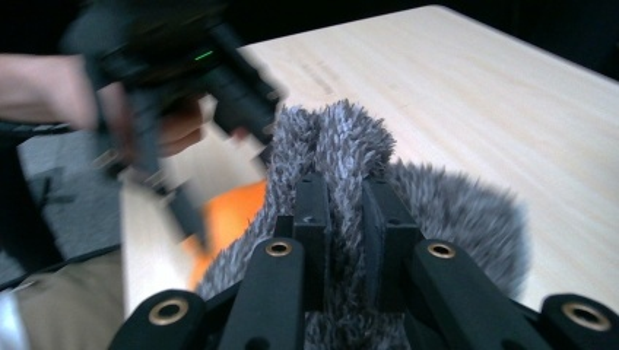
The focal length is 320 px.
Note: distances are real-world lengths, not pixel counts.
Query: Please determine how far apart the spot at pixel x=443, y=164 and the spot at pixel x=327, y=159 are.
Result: 26cm
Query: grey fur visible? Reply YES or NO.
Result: YES
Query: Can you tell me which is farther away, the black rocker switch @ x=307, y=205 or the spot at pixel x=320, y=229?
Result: not in this picture
